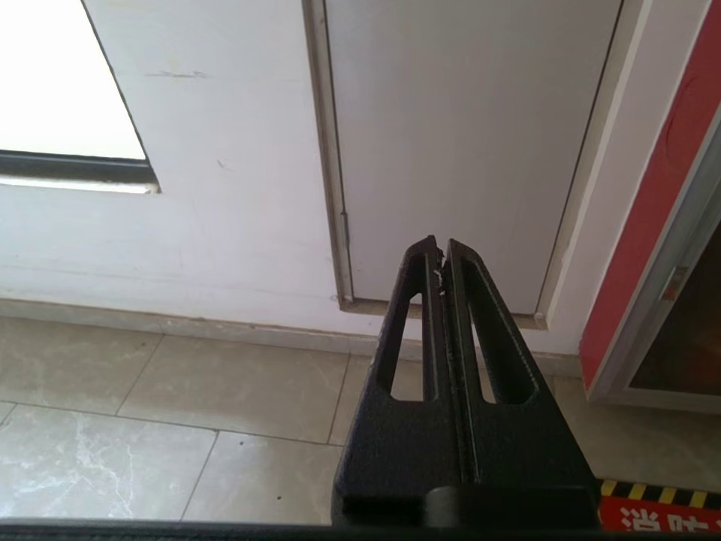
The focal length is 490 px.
Q1. Which lies at the greater depth: the spot at (266, 440) or the spot at (541, 223)? Reply in plain English.
A1. The spot at (266, 440) is further away.

Q2. Distance from camera to the spot at (236, 235) minus distance to the spot at (527, 194): what is it? Reply in plain English.
A2. Close to 20 centimetres.

Q3. Which would the camera see as farther away: the spot at (680, 46) or the spot at (591, 388)? Reply in plain English.
A3. The spot at (591, 388), it's more distant.

Q4. How far is the spot at (236, 235) located from the spot at (266, 440)? Reply in plain English.
A4. ~53 centimetres

